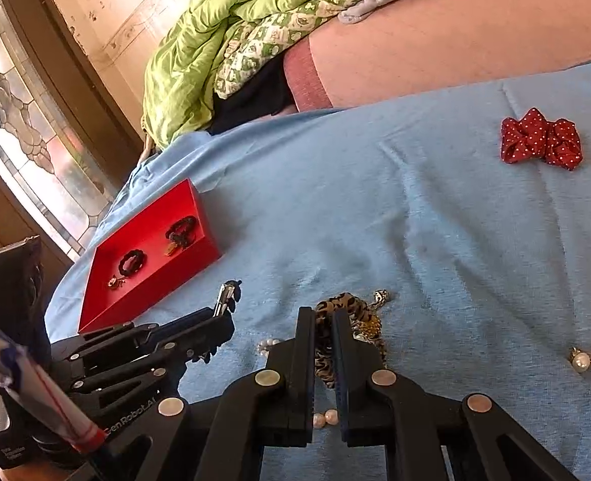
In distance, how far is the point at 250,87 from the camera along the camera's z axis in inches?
26.49

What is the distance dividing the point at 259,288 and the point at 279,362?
0.209 m

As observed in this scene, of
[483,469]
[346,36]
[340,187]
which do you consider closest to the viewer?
[483,469]

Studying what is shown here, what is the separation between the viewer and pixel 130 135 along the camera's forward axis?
1166 mm

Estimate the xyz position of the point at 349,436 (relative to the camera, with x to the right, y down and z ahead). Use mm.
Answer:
(12, 46, 61)

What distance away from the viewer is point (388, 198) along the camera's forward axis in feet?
0.987

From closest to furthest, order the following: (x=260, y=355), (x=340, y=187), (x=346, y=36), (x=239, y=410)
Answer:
(x=239, y=410), (x=260, y=355), (x=340, y=187), (x=346, y=36)

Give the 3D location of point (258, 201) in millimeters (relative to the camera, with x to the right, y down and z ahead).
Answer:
(-51, -53, 424)

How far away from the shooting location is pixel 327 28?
0.514 meters

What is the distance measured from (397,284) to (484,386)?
104 mm

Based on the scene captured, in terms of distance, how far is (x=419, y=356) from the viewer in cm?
17.5

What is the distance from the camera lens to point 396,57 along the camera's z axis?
1.548ft

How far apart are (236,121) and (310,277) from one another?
1.872ft

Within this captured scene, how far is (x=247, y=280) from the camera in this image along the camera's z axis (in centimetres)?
31.0

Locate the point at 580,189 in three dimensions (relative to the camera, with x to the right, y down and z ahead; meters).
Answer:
(0.247, -0.043, 0.181)

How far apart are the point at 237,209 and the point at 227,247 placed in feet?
0.258

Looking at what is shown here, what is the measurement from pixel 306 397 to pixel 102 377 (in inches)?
4.93

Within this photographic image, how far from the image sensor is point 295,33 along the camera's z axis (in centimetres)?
53.7

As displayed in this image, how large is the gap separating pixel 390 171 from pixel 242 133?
39.6cm

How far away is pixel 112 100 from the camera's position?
3.503 feet

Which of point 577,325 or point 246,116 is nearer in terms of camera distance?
point 577,325

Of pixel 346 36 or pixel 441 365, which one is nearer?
pixel 441 365

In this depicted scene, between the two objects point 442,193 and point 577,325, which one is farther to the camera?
point 442,193
